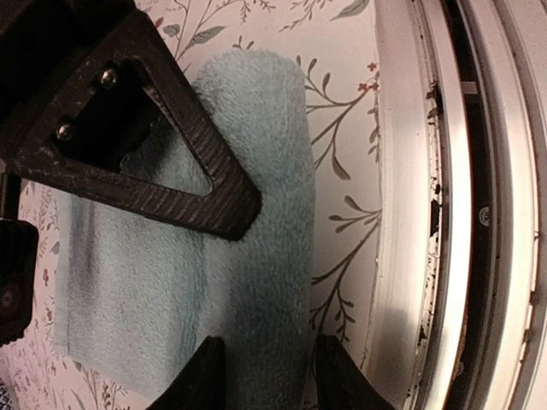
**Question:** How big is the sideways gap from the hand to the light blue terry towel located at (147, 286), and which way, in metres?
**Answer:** left by 0.062 m

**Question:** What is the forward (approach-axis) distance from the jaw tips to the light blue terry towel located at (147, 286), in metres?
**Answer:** 0.039 m

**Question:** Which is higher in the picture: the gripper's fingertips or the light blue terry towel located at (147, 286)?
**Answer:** the light blue terry towel located at (147, 286)

